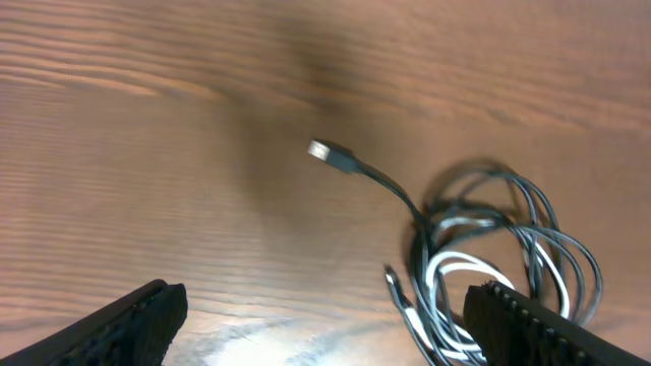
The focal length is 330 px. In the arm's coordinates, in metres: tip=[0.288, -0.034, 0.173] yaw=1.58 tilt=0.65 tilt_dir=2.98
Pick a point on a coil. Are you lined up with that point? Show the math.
Coil: at (499, 253)
Where the gripper would land, going straight down: (296, 263)
Offset right in the image ≈ 0.182 m
Offset up in the image ≈ 0.009 m
Image right, in the arm's axes = (cos(yaw), sin(yaw)) = (cos(1.58), sin(1.58)) = (-0.009, 1.000)
Image up, in the arm's axes = (-sin(yaw), cos(yaw)) = (-1.000, -0.009)
Move = offset right · image right + offset up · image up = 0.182 · (-0.009, 1.000) + 0.009 · (-1.000, -0.009) = (-0.011, 0.182) m
Target = tip + move = (0.288, -0.034) + (-0.011, 0.182) = (0.277, 0.148) m
Length of the move = √((-0.011)² + 0.182²) = 0.182 m
Lined up (within 0.02 m)? 0.182 ≥ 0.02, so no
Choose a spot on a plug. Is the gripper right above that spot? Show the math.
Plug: at (331, 154)
Where the gripper would land, going straight down: (296, 263)
Offset right in the image ≈ 0.027 m
Offset up in the image ≈ 0.092 m
Image right, in the arm's axes = (cos(yaw), sin(yaw)) = (cos(1.58), sin(1.58)) = (-0.009, 1.000)
Image up, in the arm's axes = (-sin(yaw), cos(yaw)) = (-1.000, -0.009)
Move = offset right · image right + offset up · image up = 0.027 · (-0.009, 1.000) + 0.092 · (-1.000, -0.009) = (-0.092, 0.026) m
Target = tip + move = (0.288, -0.034) + (-0.092, 0.026) = (0.196, -0.008) m
Length of the move = √((-0.092)² + 0.026²) = 0.096 m
Lined up (within 0.02 m)? 0.096 ≥ 0.02, so no
